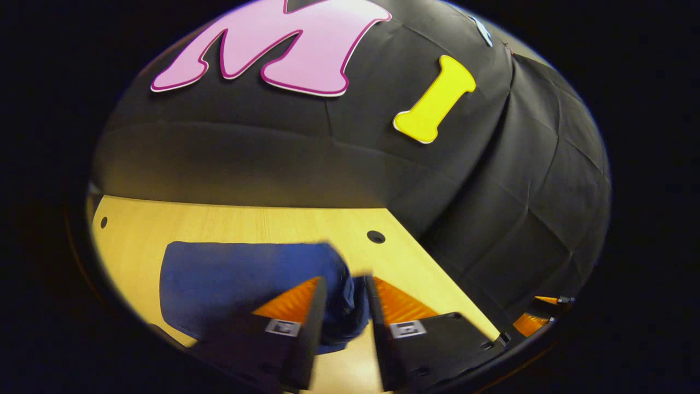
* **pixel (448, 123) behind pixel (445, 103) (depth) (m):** 0.06
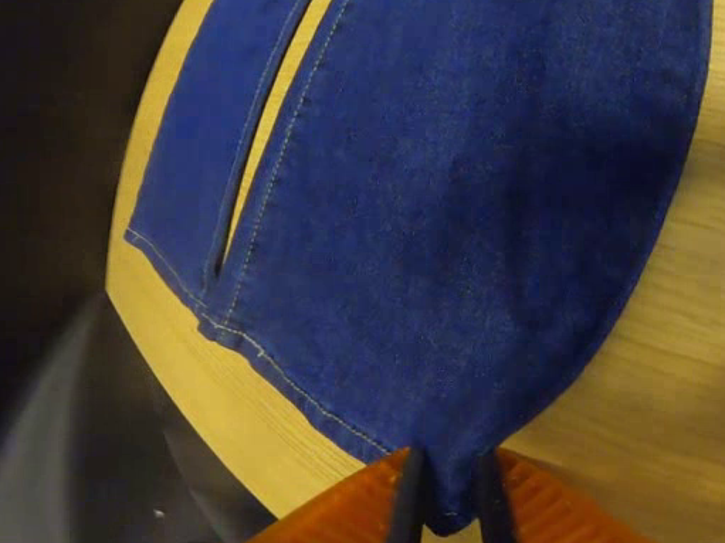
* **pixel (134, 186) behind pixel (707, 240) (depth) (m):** 0.36
